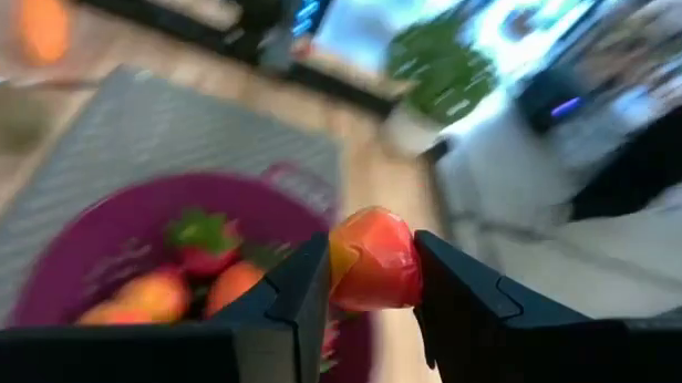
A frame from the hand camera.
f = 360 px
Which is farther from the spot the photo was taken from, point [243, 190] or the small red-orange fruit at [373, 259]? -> point [243, 190]
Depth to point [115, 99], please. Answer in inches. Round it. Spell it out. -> eleven inches
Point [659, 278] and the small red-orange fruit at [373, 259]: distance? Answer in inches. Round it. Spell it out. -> one hundred forty-eight inches
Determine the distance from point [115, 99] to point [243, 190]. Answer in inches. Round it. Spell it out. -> six inches
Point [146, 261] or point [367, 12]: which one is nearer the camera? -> point [146, 261]
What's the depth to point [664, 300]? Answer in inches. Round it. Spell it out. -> one hundred four inches
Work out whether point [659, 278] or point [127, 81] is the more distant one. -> point [659, 278]
